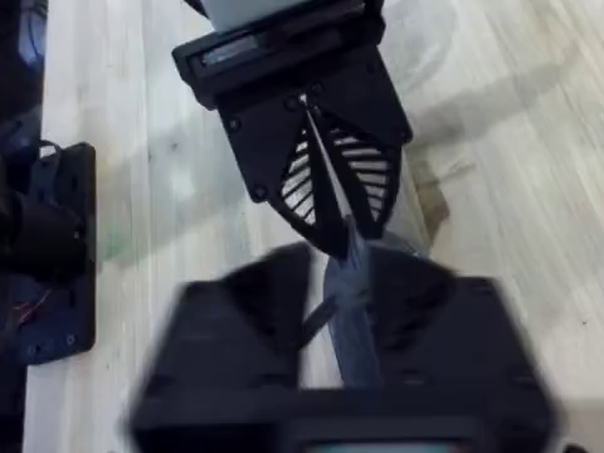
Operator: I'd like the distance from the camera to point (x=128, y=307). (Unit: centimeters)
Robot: around 39.9 centimeters
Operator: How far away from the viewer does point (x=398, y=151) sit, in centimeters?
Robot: around 22.4 centimeters
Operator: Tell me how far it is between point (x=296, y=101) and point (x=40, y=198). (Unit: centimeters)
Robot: around 34.3 centimeters
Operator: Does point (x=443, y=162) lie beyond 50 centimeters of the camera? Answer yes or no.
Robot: no
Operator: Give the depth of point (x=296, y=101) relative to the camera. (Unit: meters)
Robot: around 0.224 meters
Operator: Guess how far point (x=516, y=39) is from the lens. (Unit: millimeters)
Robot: around 339 millimeters
